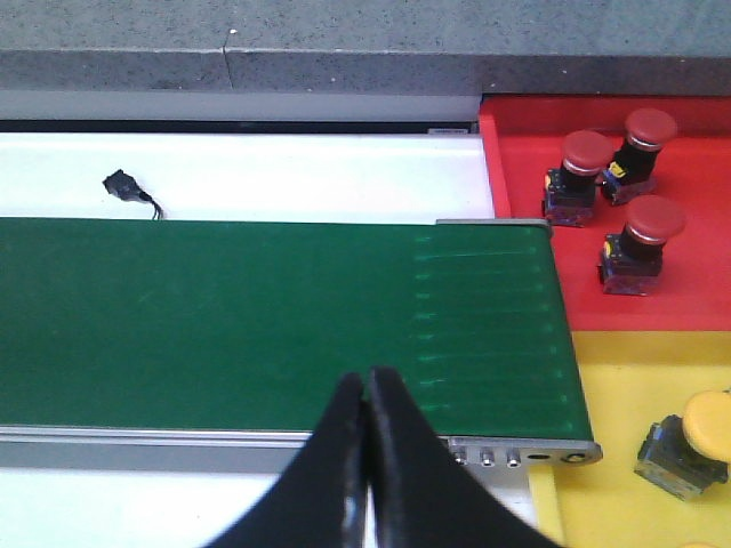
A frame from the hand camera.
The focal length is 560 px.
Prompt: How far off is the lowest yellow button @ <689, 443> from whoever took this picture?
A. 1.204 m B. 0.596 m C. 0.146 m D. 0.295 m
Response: D

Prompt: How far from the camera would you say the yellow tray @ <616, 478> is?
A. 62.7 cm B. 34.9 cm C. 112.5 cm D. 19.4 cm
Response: B

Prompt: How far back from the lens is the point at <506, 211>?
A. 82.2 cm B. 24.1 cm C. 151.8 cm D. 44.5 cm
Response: D

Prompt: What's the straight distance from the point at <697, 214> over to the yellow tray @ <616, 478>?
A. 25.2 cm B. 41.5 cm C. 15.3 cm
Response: A

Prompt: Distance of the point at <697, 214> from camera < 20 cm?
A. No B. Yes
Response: A

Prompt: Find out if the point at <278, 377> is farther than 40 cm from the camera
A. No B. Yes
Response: A

